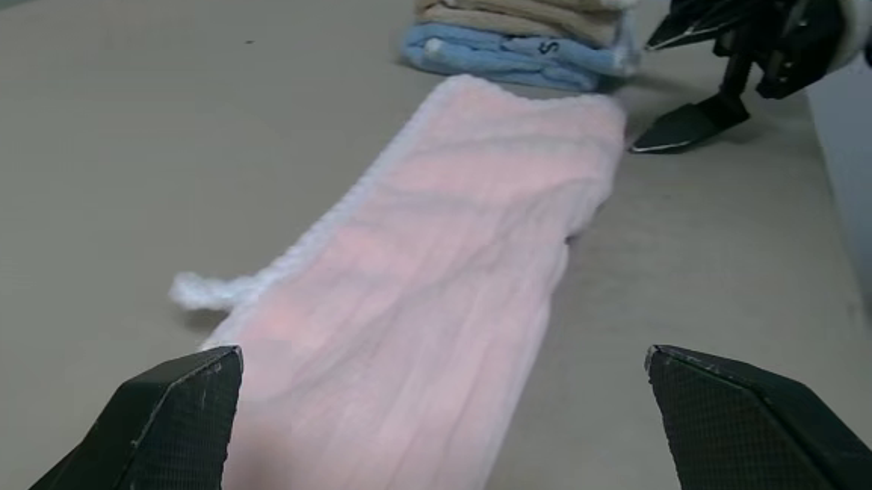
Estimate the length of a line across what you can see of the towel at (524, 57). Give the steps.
Actual span: about 17.1 cm
Endpoints: (407, 58), (638, 57)
Apparent span = sqrt((638 - 407)^2 + (58 - 57)^2) = 231 px
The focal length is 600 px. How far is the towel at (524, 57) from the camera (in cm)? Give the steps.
Depth = focal length * actual span / apparent span = 600 * 17.1 / 231 = 44.4 cm
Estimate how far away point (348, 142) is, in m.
0.350
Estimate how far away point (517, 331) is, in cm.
22.0
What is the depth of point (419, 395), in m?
0.195
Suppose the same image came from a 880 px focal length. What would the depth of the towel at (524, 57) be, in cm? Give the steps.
Depth = focal length * actual span / apparent span = 880 * 17.1 / 231 = 65.1 cm
